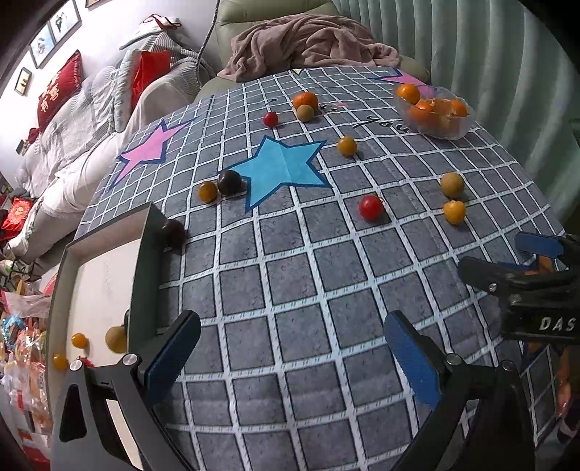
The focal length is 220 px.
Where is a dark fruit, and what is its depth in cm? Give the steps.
Location: (230, 180)
Opposite edges: (217, 186), (241, 178)
Apparent size = sqrt((241 - 217)^2 + (186 - 178)^2) = 25 px
True size ≈ 2.6 cm
Distance = focal length * true size / apparent size = 220 * 2.6 / 25 = 22.9 cm
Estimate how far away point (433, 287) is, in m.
0.142
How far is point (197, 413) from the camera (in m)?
0.121
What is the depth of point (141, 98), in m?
0.592
